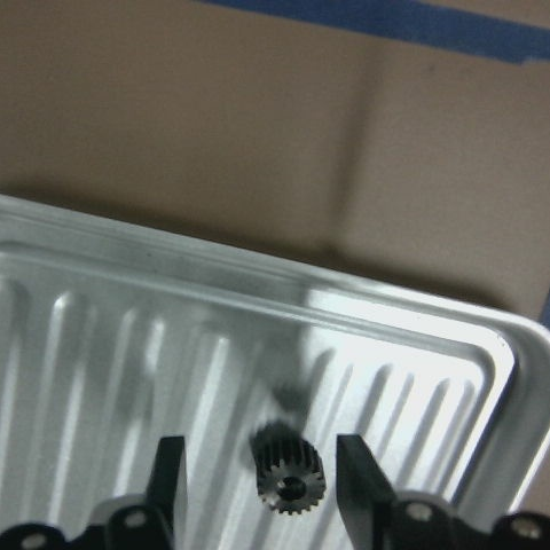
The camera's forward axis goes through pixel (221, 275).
1. With x right, y down, z forward as the camera axes, give the position of the small dark toothed gear relative to the gripper's fingertips in inches.
(0.4, 0.2, 0.1)
